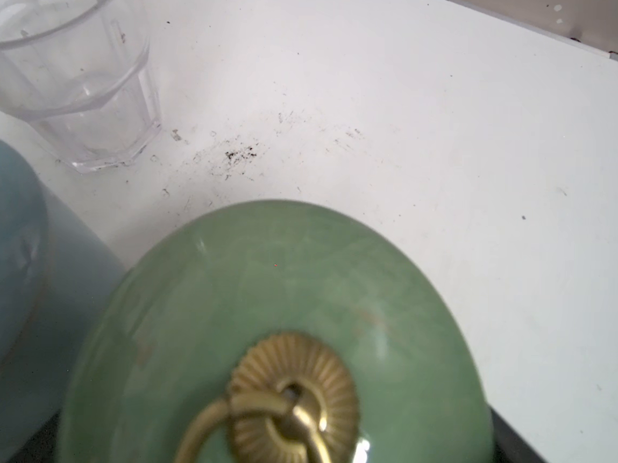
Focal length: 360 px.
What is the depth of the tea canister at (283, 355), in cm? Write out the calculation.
Real span ≈ 7.1 cm
Edges: (80, 355), (469, 355)
Span in the image = 469 - 80 = 389 px
Depth = focal length · real span / span in the image = 360 · 7.1 / 389 = 6.6 cm
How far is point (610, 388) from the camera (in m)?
0.157
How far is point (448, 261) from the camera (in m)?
0.180
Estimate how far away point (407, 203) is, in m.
0.194
